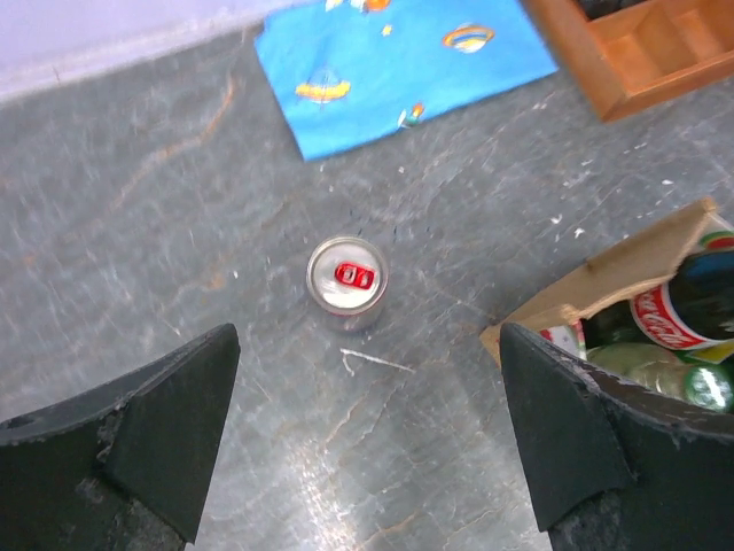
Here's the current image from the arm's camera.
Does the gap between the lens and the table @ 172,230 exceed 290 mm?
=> Yes
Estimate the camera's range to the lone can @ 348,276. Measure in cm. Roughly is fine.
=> 28
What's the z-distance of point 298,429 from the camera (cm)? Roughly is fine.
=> 38
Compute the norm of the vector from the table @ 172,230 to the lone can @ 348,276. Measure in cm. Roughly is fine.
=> 23
